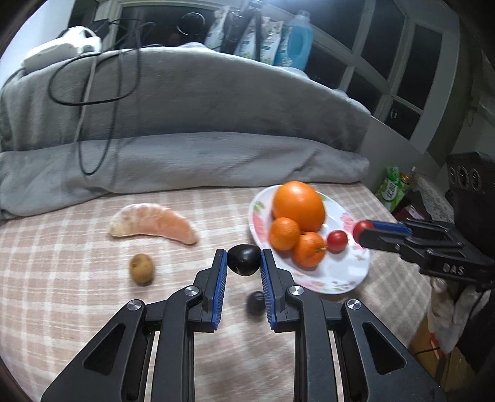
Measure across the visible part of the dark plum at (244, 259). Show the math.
Real size ≈ 2.2 cm
Edges: (244, 243), (244, 276)
Size in the image = 276 - 243 = 33 px
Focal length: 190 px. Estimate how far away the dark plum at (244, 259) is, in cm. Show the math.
Distance from the camera = focal length × real size / size in the image = 190 × 2.2 / 33 = 12.7 cm
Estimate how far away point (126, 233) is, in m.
0.189
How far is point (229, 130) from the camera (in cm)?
30.1
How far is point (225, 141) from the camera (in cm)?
28.5
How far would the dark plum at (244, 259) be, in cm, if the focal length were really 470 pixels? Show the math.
Distance from the camera = focal length × real size / size in the image = 470 × 2.2 / 33 = 31.3 cm
